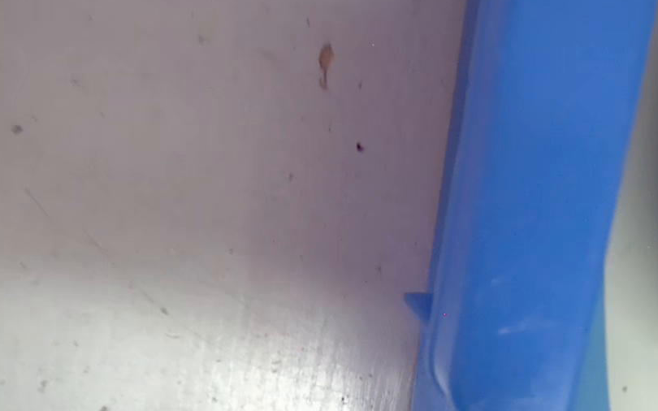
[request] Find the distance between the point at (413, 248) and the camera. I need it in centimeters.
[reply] 16.6 cm
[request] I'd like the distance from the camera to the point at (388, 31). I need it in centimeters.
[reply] 15.9 cm
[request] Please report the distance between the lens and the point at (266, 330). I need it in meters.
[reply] 0.166 m
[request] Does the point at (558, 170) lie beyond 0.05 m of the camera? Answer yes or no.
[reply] yes
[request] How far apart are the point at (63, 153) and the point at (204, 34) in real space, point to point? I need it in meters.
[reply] 0.046 m
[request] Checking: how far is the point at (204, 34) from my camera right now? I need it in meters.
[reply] 0.156 m
